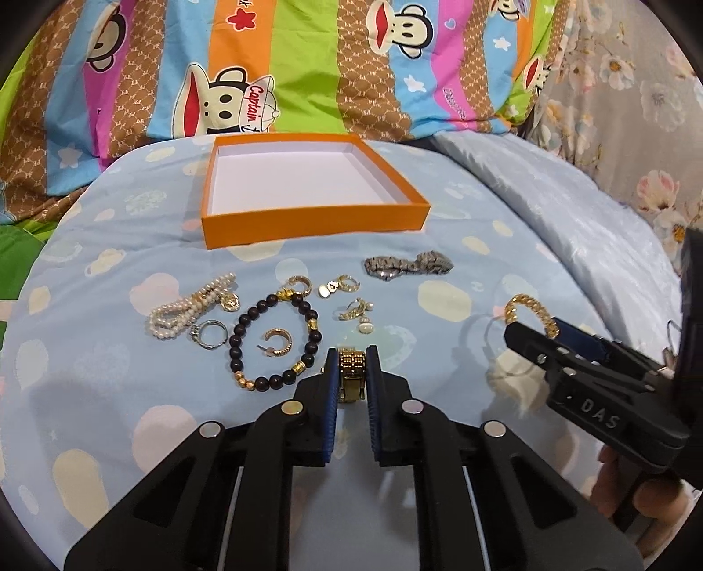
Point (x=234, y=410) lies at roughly 13cm from the camera.
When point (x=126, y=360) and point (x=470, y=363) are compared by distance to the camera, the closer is point (x=126, y=360).
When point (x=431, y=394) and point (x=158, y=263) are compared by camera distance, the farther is point (x=158, y=263).
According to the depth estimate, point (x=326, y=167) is 33cm from the camera.
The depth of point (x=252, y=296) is 18cm.
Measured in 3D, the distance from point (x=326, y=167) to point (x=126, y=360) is 32cm.
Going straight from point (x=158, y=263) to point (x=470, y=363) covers 25cm.
